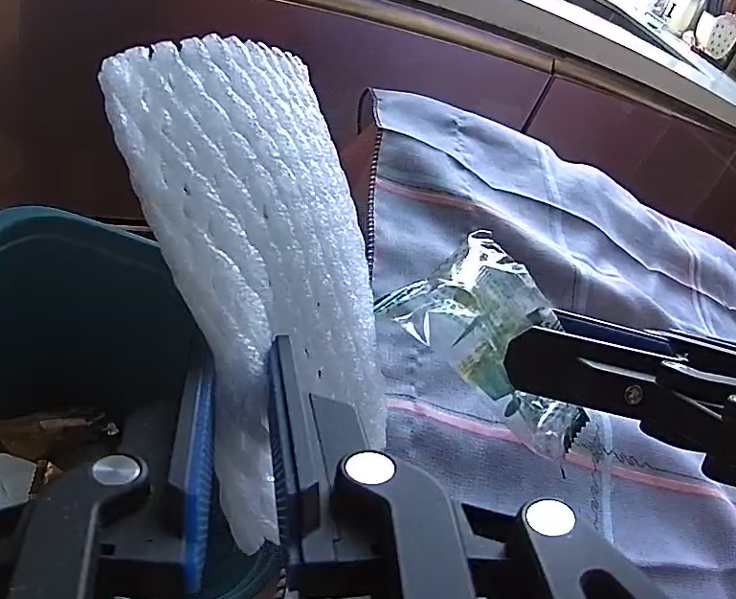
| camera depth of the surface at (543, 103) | 73.8 cm |
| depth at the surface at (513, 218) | 36.0 cm |
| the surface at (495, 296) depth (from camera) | 19.5 cm |
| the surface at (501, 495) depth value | 22.9 cm |
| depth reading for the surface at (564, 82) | 72.5 cm |
